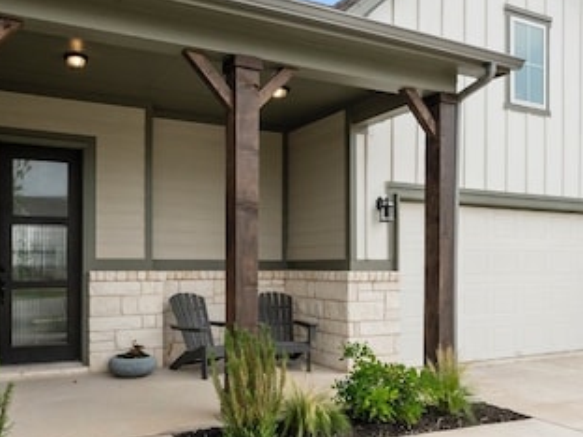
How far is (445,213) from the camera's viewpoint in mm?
5197

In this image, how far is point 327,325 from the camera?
21.0ft

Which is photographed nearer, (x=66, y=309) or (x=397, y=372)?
(x=397, y=372)

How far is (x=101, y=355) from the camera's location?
5687 mm

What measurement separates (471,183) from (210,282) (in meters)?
3.41

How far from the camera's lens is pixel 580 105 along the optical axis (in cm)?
828

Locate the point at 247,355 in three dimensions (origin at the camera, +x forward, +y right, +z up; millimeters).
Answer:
(3509, -295, -898)

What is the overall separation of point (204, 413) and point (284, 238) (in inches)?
135

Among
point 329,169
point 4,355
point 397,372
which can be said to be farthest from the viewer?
point 329,169

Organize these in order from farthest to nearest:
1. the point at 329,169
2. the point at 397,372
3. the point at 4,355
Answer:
the point at 329,169
the point at 4,355
the point at 397,372

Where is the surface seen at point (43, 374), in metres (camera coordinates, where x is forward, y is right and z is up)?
(5.31, -2.56, -1.61)

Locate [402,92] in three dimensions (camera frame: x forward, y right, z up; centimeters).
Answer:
(521, 94, 108)

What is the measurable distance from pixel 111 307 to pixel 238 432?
295 centimetres

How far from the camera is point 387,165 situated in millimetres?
6639

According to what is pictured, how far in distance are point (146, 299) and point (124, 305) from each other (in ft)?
0.88

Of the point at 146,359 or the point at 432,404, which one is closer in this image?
the point at 432,404

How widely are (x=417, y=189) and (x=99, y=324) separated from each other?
395 cm

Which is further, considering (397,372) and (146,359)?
(146,359)

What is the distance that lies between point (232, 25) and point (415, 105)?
6.16ft

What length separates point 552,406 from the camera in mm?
4893

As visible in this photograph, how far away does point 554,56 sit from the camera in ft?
26.6

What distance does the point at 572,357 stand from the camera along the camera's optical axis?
760 cm

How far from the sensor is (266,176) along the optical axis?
7.31 metres
